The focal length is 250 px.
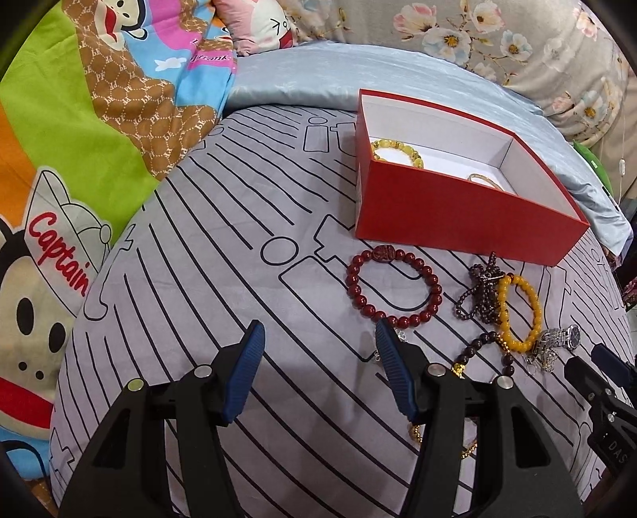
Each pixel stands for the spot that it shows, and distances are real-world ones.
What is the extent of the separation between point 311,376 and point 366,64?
2.297 ft

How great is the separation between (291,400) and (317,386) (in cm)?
1.6

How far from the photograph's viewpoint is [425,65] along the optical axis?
0.660m

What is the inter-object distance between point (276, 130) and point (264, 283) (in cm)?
22.2

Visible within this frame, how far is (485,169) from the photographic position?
0.866ft

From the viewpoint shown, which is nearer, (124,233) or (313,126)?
(124,233)

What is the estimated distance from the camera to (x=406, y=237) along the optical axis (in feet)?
0.557

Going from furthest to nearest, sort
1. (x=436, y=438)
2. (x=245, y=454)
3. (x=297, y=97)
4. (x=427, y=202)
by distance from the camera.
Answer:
(x=297, y=97), (x=427, y=202), (x=245, y=454), (x=436, y=438)

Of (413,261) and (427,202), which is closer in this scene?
(427,202)

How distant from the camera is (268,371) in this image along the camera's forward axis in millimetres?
122

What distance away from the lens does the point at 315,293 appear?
0.151 m

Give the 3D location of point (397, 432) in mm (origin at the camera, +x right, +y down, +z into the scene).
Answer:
(43, 94, 103)

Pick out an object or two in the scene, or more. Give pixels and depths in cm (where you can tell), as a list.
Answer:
- cartoon blanket (80,139)
- red box (457,216): 14.5 cm
- dark red bead bracelet (394,287)
- yellow bead bracelet (394,151)
- thin gold bangle (483,178)
- blue quilt (298,75): 35.8 cm

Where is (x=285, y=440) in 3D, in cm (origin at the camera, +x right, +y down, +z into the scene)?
(-1.7, 9.4, 10.1)

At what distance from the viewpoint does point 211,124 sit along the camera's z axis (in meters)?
0.307

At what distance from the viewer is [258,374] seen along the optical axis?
0.395 feet

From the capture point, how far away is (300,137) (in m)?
0.270
